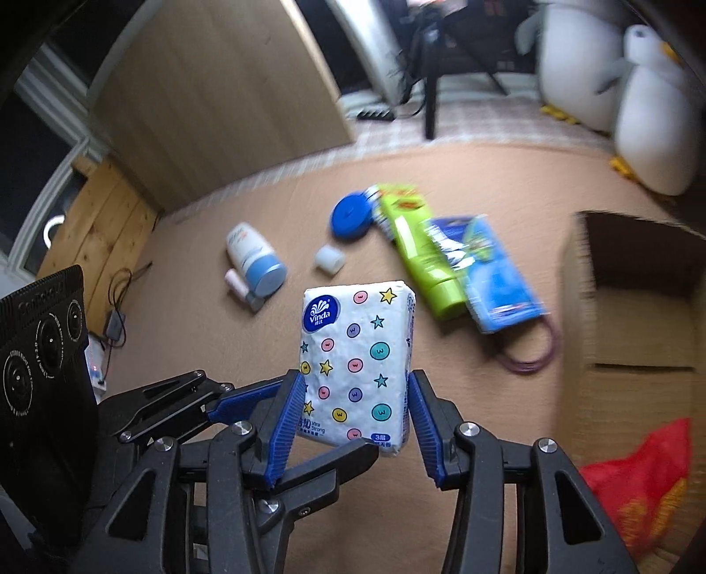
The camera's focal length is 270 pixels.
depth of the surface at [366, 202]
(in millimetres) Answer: 252 millimetres.
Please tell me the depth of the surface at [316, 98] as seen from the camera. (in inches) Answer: 11.5 inches.
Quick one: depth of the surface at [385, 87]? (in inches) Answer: 12.8 inches.
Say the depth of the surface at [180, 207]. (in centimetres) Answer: 54.7 centimetres.
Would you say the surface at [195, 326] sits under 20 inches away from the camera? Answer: Yes.
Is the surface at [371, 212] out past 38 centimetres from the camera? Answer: No.
